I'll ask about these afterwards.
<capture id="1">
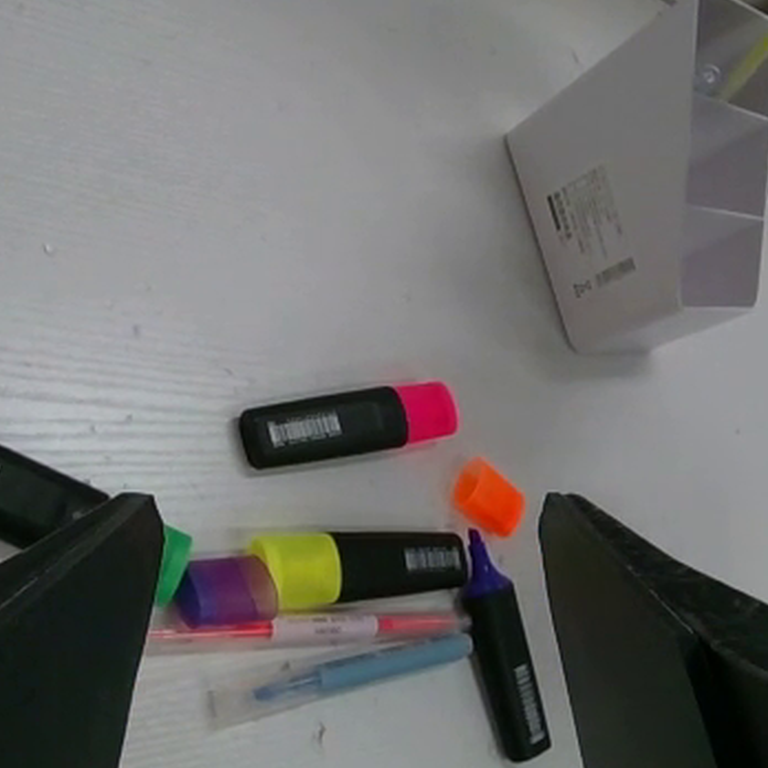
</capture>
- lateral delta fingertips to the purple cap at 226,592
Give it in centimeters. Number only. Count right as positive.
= -4.6
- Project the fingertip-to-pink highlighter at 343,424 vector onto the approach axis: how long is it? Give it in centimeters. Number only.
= 13.5
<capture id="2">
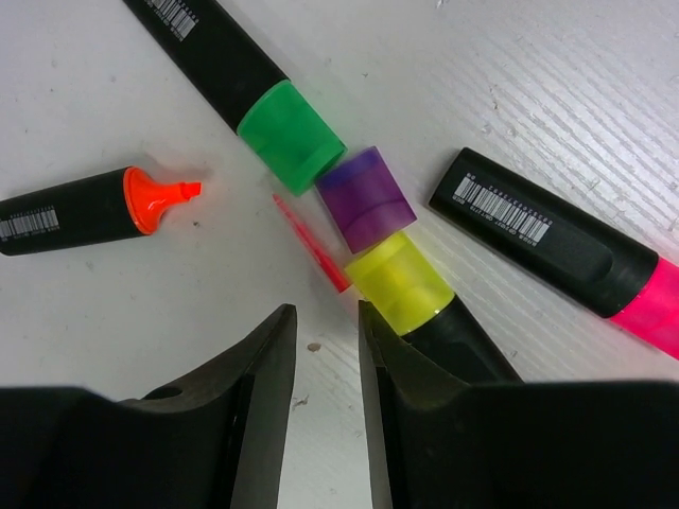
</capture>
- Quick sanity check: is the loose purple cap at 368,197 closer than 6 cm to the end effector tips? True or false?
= True
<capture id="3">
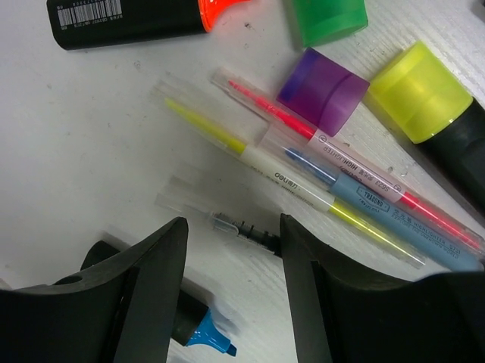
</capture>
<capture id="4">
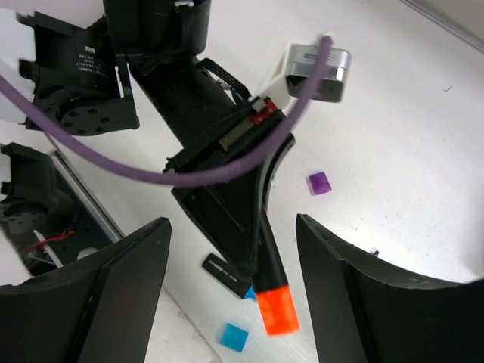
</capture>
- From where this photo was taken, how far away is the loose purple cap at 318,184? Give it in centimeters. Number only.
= 45.2
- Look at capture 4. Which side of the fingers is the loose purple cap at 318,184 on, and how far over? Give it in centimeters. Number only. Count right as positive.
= +11.9
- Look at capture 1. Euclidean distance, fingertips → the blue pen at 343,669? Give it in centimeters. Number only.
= 18.7
